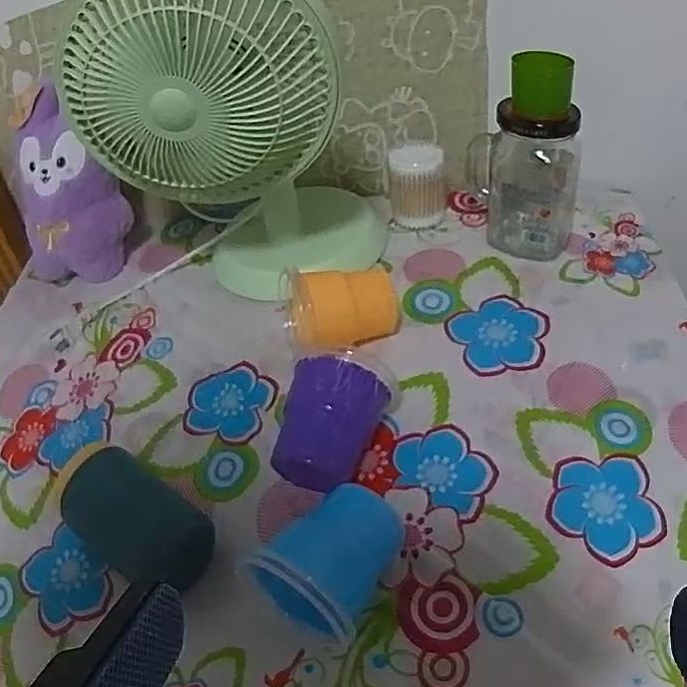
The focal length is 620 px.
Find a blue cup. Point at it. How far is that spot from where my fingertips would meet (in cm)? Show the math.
Where the fingertips would meet: at (430, 581), depth ≈ 12.9 cm
Blue cup: at (321, 570), depth ≈ 30.6 cm
Ahead = object depth - fingertip depth = 30.6 - 12.9 = 17.7 cm
Right of the fingertips ≈ -5.4 cm
Down from the fingertips ≈ 4.5 cm
Total distance = √(ahead² + right² + down²) = √(17.7² + (-5.4)² + 4.5²) = 19.0 cm
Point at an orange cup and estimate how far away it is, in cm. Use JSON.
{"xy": [332, 308], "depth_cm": 44.6}
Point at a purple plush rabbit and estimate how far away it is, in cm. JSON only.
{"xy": [76, 213], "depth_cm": 53.1}
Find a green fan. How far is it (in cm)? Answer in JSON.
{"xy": [199, 72], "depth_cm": 33.7}
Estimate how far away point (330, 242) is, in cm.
56.5
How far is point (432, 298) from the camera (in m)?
0.54
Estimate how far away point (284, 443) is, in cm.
37.9
